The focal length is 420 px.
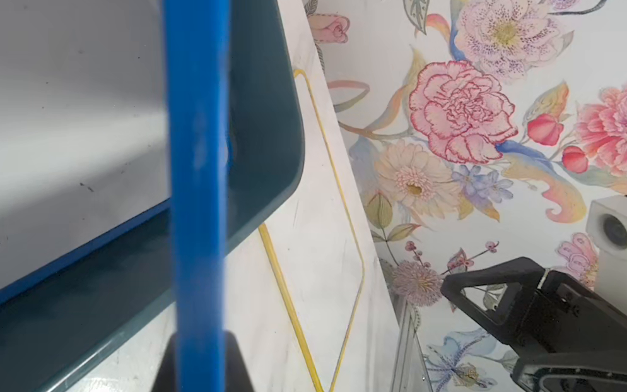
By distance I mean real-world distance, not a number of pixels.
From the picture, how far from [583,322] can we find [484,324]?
6.0cm

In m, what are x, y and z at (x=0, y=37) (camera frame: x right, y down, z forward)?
(-0.156, -0.072, 0.173)

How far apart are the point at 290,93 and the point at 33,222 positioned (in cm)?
20.8

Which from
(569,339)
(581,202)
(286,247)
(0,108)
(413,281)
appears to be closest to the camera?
(0,108)

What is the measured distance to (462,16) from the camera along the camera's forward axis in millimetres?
628

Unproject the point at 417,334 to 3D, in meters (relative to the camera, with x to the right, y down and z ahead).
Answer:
(0.178, 0.234, 0.926)

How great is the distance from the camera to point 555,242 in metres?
0.76

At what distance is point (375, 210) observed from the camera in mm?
821

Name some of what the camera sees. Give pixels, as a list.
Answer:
- blue bar (195, 77)
- box (265, 115)

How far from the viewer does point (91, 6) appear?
0.23m

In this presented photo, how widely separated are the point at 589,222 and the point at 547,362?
0.330 ft

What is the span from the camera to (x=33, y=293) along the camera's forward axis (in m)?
0.19

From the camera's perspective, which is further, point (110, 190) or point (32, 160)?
point (110, 190)

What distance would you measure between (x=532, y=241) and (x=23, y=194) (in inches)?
29.26

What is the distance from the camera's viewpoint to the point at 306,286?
1.632 ft

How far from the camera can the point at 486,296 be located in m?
0.39

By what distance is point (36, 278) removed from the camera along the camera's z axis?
192 mm

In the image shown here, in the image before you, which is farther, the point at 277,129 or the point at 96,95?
the point at 277,129
